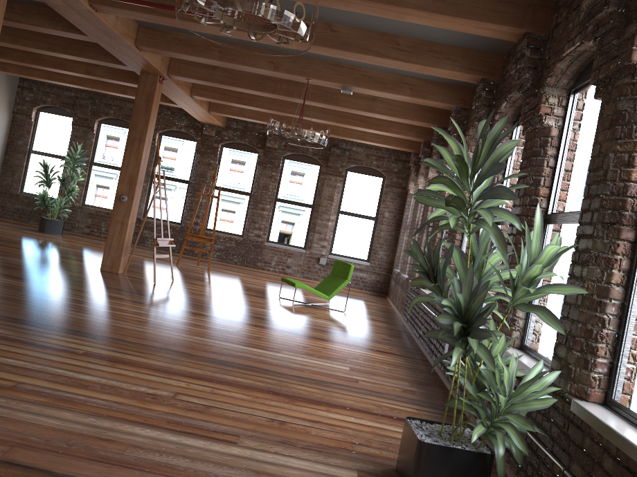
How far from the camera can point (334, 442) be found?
153 inches

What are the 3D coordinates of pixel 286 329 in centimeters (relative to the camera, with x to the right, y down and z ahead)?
(-39, 110, 746)

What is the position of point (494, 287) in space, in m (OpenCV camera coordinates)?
(1.05, 0.29, 3.65)

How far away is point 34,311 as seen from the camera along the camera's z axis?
229 inches

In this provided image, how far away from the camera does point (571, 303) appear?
3.44 m

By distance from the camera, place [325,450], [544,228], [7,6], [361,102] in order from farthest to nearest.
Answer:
[361,102]
[7,6]
[544,228]
[325,450]

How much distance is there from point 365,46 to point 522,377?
12.2 ft

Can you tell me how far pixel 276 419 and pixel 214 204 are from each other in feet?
34.8

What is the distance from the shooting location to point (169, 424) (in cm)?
364

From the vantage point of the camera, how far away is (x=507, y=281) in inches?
188

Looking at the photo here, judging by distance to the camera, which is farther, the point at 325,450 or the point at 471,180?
the point at 325,450

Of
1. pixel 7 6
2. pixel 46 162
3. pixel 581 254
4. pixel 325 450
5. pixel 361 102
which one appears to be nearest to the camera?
pixel 581 254

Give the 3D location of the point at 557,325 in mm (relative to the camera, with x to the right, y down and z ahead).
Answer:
(1160, 424, 2983)

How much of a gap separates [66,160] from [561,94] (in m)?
11.6

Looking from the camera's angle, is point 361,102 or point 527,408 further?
point 361,102

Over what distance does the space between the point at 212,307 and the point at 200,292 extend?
3.90ft

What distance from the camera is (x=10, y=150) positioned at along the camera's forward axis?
46.8ft

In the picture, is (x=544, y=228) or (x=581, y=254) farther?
(x=544, y=228)

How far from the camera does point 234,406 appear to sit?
4210mm

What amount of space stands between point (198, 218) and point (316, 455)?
36.1ft

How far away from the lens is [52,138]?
1441cm

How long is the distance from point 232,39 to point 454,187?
1.72 metres

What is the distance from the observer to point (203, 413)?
394 centimetres
